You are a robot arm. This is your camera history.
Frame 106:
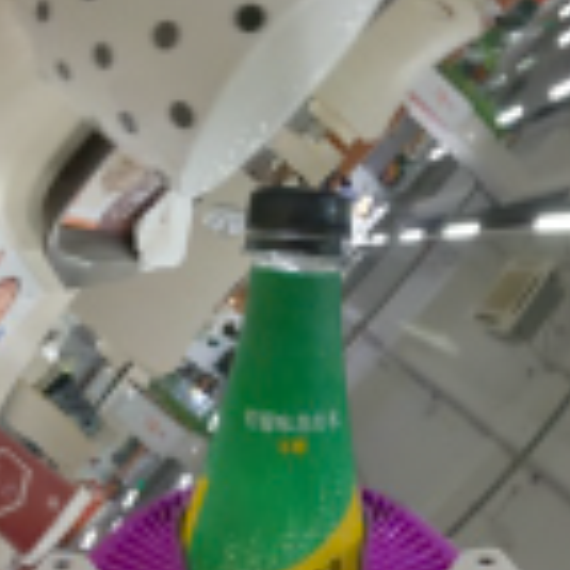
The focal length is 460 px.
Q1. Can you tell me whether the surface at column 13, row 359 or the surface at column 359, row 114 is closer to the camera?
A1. the surface at column 13, row 359

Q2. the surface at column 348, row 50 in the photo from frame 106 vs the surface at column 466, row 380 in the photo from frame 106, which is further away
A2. the surface at column 466, row 380 in the photo from frame 106

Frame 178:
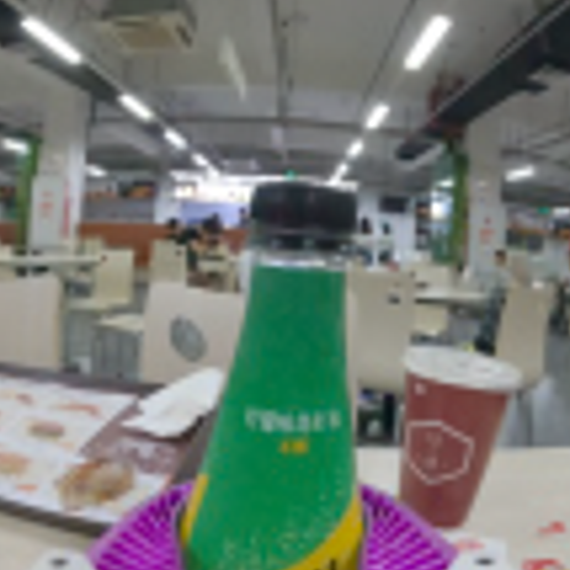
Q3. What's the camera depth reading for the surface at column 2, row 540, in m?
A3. approx. 0.238 metres

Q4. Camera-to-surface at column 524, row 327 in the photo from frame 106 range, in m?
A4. approx. 3.763 metres

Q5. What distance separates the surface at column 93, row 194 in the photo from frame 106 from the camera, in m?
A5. approx. 0.274 metres

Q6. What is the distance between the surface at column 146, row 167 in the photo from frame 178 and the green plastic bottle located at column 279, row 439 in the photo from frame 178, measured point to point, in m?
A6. approx. 7.564 metres

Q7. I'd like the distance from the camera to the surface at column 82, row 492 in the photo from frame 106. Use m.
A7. approx. 0.324 metres

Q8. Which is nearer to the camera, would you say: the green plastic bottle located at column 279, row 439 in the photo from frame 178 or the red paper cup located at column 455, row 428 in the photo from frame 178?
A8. the green plastic bottle

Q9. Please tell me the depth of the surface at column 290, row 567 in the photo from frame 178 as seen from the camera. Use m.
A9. approx. 0.092 metres

